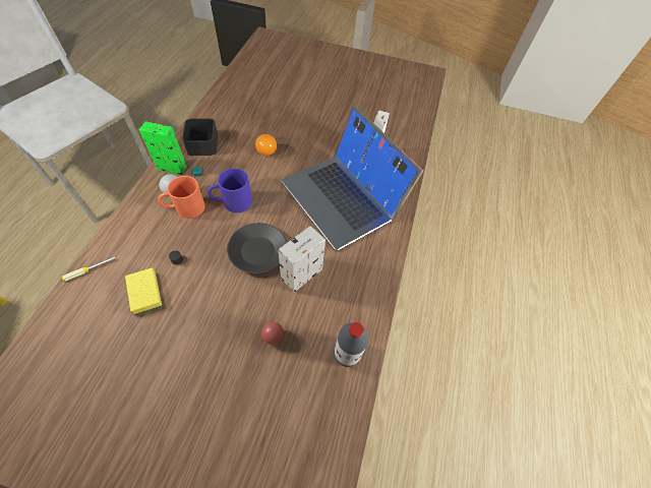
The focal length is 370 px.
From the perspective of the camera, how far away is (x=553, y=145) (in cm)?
239.5

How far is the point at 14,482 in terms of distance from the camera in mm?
751

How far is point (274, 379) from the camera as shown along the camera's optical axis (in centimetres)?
88.6

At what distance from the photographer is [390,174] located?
1.10 m

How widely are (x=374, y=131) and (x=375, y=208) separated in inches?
9.15

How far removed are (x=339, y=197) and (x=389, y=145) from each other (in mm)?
223

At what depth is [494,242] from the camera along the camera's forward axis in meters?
1.96

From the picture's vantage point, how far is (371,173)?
1.16 meters

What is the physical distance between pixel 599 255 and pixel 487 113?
1.17 metres

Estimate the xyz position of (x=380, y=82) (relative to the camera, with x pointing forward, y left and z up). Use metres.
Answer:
(1.538, -0.230, 0.668)

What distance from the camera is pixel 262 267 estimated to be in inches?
40.59

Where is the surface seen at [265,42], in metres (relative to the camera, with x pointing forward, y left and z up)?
(1.651, 0.265, 0.898)

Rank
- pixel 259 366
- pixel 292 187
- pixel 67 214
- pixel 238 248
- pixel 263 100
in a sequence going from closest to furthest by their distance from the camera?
pixel 259 366 < pixel 238 248 < pixel 292 187 < pixel 263 100 < pixel 67 214

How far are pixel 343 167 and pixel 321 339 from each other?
1.945 feet

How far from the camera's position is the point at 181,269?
1027 millimetres

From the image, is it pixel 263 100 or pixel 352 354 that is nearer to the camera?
pixel 352 354

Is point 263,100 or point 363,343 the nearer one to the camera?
point 363,343
